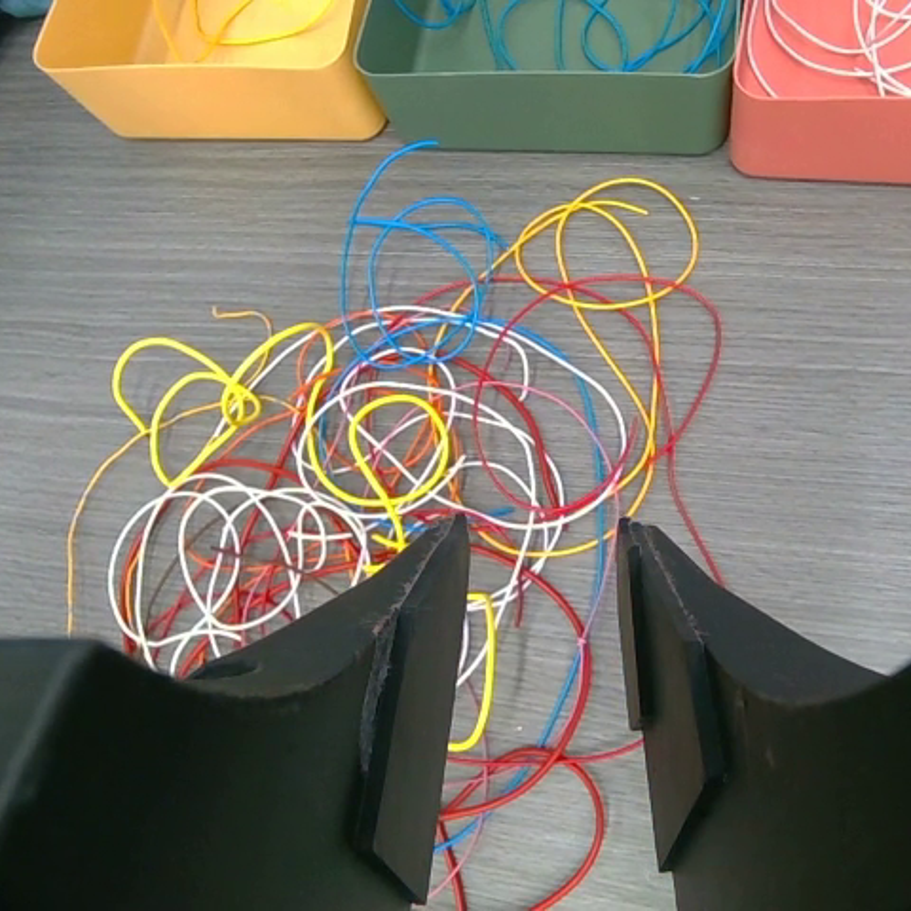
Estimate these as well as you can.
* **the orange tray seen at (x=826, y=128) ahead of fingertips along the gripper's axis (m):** 0.237
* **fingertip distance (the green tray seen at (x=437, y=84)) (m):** 0.283
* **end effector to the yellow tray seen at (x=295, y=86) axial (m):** 0.301
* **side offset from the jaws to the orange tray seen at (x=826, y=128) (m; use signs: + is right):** +0.120
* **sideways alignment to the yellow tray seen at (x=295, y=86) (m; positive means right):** -0.132
